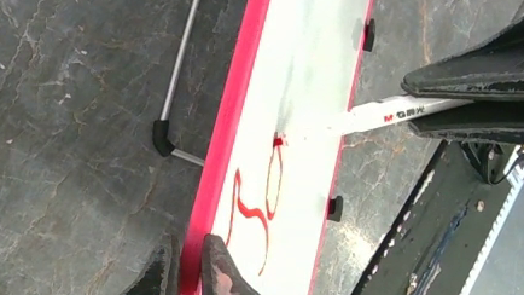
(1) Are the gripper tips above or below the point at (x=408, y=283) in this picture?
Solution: Above
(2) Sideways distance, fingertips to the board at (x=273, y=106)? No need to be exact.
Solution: Right 3 cm
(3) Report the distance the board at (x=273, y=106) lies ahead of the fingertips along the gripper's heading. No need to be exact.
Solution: About 6 cm
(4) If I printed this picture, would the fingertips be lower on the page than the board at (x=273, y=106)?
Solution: Yes
